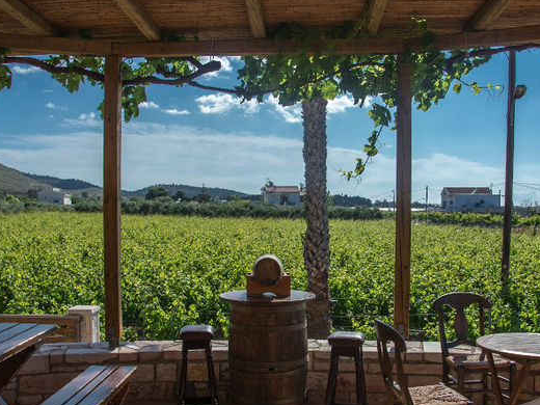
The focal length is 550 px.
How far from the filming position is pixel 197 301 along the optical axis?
7530 mm

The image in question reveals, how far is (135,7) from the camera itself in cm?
365

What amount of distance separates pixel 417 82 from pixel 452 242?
1669 cm

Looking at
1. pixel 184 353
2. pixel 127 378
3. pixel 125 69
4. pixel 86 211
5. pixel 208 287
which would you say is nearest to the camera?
pixel 127 378

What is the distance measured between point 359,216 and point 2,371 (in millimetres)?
44190

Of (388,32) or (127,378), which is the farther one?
(388,32)

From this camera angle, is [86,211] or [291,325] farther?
[86,211]

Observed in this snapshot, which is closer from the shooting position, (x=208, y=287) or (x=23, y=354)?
(x=23, y=354)

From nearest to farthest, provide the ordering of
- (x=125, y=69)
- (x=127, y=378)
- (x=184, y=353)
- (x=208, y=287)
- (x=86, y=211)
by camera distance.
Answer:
(x=127, y=378) → (x=184, y=353) → (x=125, y=69) → (x=208, y=287) → (x=86, y=211)

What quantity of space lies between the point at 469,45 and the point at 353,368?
2.53m

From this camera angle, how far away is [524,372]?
2.99 metres

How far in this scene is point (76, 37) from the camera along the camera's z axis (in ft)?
14.0

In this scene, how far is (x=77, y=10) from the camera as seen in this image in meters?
3.88

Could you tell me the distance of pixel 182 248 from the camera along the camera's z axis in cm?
1452

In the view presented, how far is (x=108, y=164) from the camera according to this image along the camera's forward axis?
428cm

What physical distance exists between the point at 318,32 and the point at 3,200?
163ft

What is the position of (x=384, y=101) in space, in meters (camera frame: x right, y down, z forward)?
(0.92, -0.81, 4.39)

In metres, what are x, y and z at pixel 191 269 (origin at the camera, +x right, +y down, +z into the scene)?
(-1.55, 1.34, 10.83)

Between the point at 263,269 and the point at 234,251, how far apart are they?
979cm

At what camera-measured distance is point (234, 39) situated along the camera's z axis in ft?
13.8

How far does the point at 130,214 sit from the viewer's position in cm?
4247

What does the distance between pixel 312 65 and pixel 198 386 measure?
8.72ft

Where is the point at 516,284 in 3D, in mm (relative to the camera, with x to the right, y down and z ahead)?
(4214, 1394, 9129)
